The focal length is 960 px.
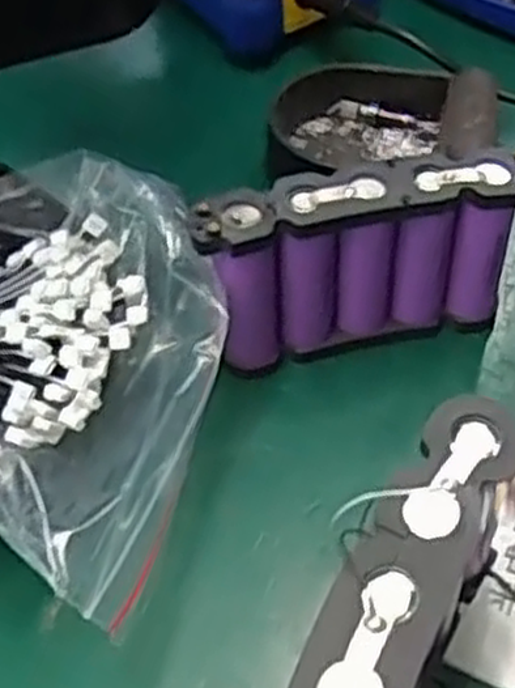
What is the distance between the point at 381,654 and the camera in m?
0.206

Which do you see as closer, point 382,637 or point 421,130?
point 382,637

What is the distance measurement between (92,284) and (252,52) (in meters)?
0.222

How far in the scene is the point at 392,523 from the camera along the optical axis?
0.727 ft

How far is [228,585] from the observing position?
31.5 cm

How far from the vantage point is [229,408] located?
0.359 metres

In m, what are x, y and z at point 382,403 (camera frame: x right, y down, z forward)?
(0.046, 0.022, 0.356)

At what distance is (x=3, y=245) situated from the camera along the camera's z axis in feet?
1.134

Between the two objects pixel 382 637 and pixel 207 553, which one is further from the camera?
pixel 207 553

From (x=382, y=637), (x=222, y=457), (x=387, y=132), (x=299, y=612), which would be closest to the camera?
(x=382, y=637)

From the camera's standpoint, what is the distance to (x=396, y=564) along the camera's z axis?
21.7 cm

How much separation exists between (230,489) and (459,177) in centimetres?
13.2

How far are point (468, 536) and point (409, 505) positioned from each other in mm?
15

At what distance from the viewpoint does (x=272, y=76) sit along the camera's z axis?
491 mm

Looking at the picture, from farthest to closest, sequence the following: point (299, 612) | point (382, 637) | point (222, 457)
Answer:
point (222, 457)
point (299, 612)
point (382, 637)

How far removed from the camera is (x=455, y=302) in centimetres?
36.4

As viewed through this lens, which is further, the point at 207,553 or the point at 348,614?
the point at 207,553

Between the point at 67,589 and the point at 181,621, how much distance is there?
60mm

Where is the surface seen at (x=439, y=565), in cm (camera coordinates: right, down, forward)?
(4.1, 4.9, 21.8)

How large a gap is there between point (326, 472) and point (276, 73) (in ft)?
0.786

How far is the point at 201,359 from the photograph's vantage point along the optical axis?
30.4 centimetres

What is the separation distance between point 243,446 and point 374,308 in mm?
70

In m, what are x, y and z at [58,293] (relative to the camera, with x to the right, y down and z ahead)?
(-0.061, -0.016, 0.307)
